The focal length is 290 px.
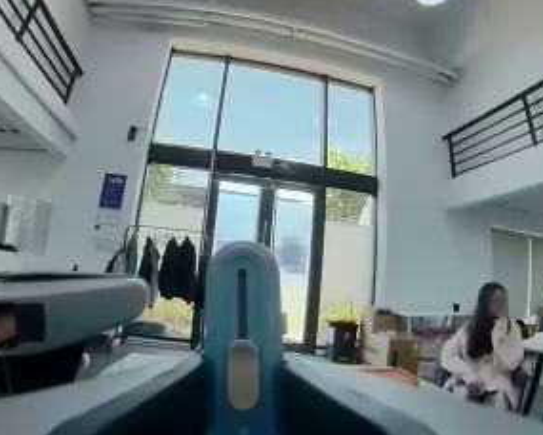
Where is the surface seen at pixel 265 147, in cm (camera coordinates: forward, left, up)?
(397.5, 7.6, 97.7)

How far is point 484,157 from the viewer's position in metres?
3.614

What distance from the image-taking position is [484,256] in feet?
13.810

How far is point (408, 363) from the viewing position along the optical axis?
9.822 ft

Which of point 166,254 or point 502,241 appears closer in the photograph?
point 166,254

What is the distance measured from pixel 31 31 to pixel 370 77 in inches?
178.90

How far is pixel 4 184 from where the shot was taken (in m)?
2.820

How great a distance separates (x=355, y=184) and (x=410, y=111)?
1578mm

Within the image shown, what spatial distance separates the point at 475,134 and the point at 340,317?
3.316 metres

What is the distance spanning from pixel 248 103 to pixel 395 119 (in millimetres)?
2246

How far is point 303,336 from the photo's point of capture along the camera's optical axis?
12.193 feet

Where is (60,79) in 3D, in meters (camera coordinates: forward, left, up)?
(2.818, 2.561, 1.727)

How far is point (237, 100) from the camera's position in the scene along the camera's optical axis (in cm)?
398.6

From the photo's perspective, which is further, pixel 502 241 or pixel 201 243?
pixel 502 241

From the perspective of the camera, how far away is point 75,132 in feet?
9.961

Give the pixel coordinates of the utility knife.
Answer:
(241,386)

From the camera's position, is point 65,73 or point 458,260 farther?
point 458,260

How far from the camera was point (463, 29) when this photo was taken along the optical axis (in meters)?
3.745
